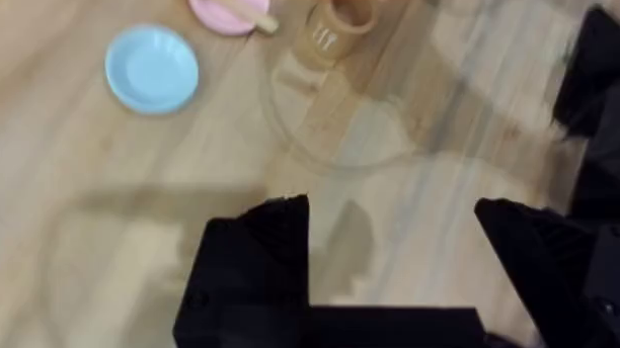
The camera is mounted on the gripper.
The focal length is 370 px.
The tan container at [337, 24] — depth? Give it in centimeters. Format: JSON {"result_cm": 35.1}
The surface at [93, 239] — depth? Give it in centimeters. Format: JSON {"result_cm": 31.7}
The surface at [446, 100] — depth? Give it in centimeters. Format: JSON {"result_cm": 44.7}
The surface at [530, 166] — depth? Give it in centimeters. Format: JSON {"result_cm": 47.0}
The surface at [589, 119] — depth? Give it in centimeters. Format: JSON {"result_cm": 47.5}
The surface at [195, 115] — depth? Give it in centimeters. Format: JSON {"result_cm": 35.7}
